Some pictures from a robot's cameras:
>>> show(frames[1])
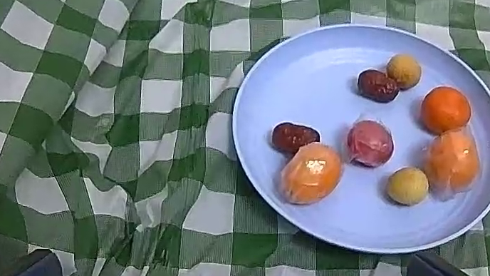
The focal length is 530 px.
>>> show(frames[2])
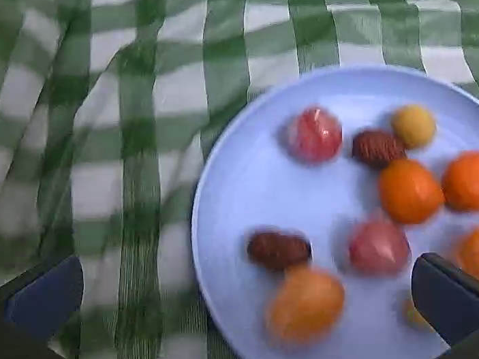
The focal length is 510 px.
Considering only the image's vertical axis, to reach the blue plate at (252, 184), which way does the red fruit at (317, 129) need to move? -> down
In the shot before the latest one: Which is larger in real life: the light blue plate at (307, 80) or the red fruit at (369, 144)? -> light blue plate
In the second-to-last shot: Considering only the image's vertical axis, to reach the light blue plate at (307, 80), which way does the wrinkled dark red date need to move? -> up
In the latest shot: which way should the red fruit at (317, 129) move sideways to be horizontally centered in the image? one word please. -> left
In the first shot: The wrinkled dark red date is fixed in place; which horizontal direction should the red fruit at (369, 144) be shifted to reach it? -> left
